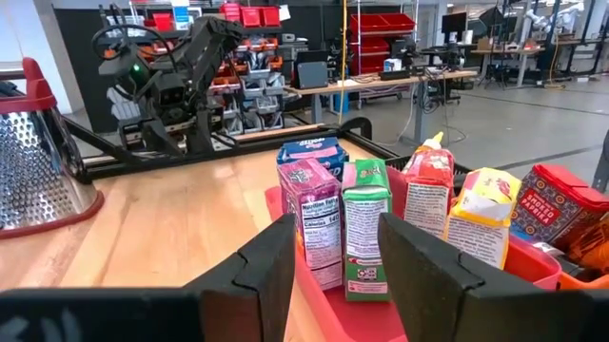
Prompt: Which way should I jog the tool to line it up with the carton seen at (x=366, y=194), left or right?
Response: right

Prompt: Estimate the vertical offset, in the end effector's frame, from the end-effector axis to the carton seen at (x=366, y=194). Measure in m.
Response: 0.044 meters down

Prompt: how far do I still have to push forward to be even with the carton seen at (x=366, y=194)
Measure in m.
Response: 0.121 meters

